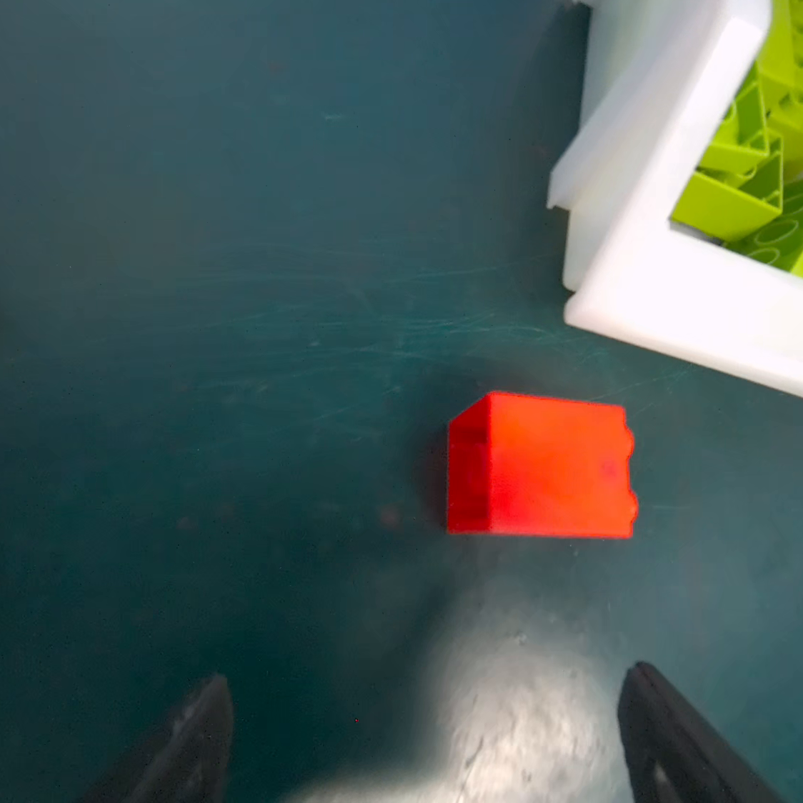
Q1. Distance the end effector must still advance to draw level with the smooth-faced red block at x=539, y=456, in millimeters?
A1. It's 37 mm.

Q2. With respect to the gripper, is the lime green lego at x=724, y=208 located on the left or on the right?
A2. Right, judging by the image.

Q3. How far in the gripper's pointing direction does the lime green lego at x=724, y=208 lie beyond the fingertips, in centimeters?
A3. Estimated 11.4 cm.

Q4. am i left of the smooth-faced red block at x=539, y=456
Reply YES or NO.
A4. YES

